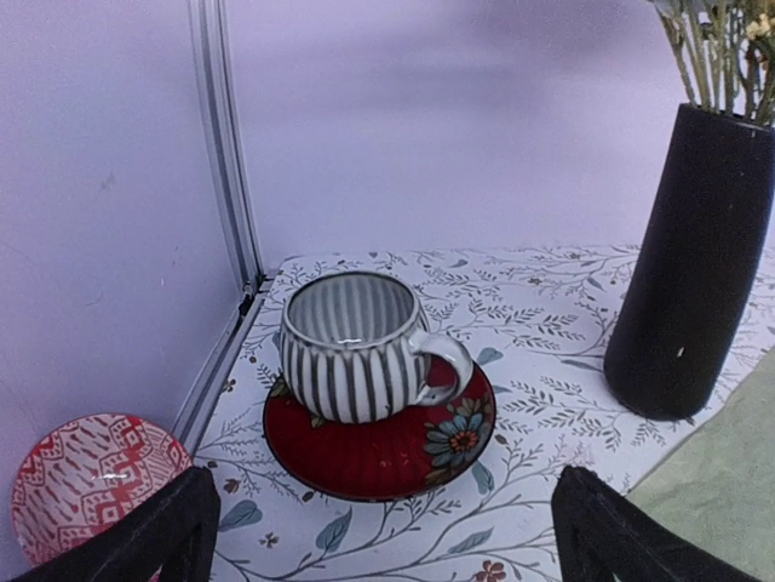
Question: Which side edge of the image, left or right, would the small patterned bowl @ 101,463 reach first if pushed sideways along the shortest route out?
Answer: left

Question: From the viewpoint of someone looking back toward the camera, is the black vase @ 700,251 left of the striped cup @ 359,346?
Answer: yes

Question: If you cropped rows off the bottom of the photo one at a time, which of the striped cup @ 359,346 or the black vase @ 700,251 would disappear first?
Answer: the striped cup

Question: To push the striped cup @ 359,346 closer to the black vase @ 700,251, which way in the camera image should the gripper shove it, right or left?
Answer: right

